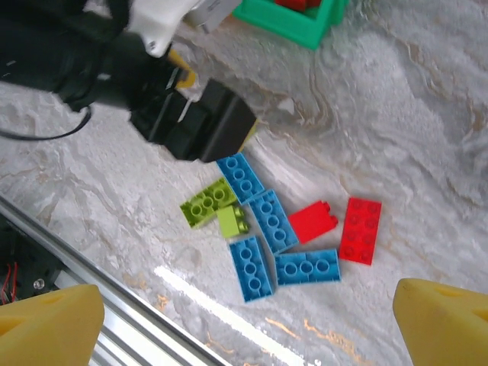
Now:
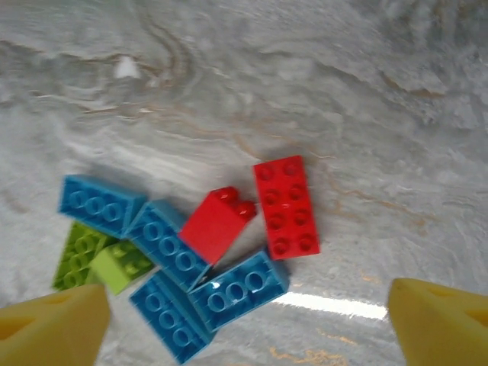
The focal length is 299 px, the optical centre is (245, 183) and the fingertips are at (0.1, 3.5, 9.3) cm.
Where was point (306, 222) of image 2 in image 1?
[370, 244]
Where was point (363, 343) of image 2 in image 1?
[371, 340]
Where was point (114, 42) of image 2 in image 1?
[286, 87]
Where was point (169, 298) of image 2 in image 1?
[257, 255]
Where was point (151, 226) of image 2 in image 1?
[265, 205]
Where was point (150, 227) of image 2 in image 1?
[263, 204]
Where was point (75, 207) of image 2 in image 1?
[228, 166]
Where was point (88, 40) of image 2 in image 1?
[269, 78]
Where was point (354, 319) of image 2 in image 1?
[371, 321]
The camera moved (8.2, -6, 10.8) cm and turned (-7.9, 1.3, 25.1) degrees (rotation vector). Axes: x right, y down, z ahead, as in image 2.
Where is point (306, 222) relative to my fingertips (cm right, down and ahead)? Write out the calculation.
Match in image 1: (370, 244)
Lens distortion: small
Corrected for the turn = (370, 244) rotated by (7.9, -1.3, -25.1) degrees = (367, 147)
Parallax in y = 147 - 222 = -75 px
Pixels from centre = 147 - 183 = -36 px
Depth = (focal length × move down - pixels from centre × move ahead) / parallax = (299 × (-6) - (-36) × 10.8) / (-75) = (-1794 - (-388.8)) / (-75) = -1405.2 / (-75) = 18.7 cm
Right of the camera = (x - centre x) × depth / focal length = (306 - 245) × 18.7 / 299 = 3.8 cm
Down from the camera = (y - centre y) × depth / focal length = (222 - 183) × 18.7 / 299 = 2.4 cm
Offset = (right, down, depth) - fingertips = (3.8, 2.4, 18.7) - (0.1, 3.5, 9.3) = (3.7, -1.1, 9.4) cm
Between the fingers? no
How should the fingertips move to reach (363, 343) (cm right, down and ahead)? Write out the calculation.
Match in image 1: (371, 340)
Lens distortion: small
Corrected for the turn = (371, 340) rotated by (7.9, -1.3, -25.1) degrees = (401, 229)
Parallax in y = 229 - 343 = -114 px
Pixels from centre = 229 - 183 = 46 px
Depth = (focal length × move down - pixels from centre × move ahead) / parallax = (299 × (-6) - 46 × 10.8) / (-114) = (-1794 - 496.8) / (-114) = -2290.8 / (-114) = 20.1 cm
Right of the camera ≈ 8.1 cm
Down from the camera ≈ 10.9 cm
Offset = (right, down, depth) - fingertips = (8.1, 10.9, 20.1) - (0.1, 3.5, 9.3) = (8.0, 7.4, 10.8) cm
Between the fingers? no
